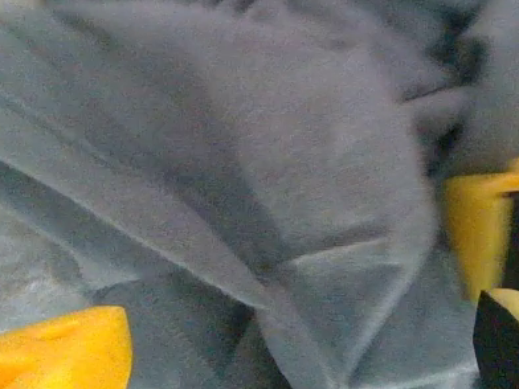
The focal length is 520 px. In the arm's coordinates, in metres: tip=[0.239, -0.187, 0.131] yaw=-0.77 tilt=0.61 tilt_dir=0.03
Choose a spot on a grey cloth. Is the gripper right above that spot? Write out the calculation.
Grey cloth: at (393, 1)
Spot straight below the gripper: (227, 257)
Gap right in the picture ≈ 0.058 m
Gap up in the picture ≈ 0.071 m
Picture right, in the arm's axes = (cos(yaw), sin(yaw)) = (cos(-0.77), sin(-0.77)) = (0.718, -0.696)
Picture up, in the arm's axes = (-sin(yaw), cos(yaw)) = (0.696, 0.718)
Move = gap right · picture right + gap up · picture up = 0.058 · (0.718, -0.696) + 0.071 · (0.696, 0.718) = (0.091, 0.011) m
Target = tip + move = (0.239, -0.187) + (0.091, 0.011) = (0.330, -0.176) m
Length of the move = √(0.091² + 0.011²) = 0.092 m
Lined up (within 0.02 m)? 0.092 ≥ 0.02, so no
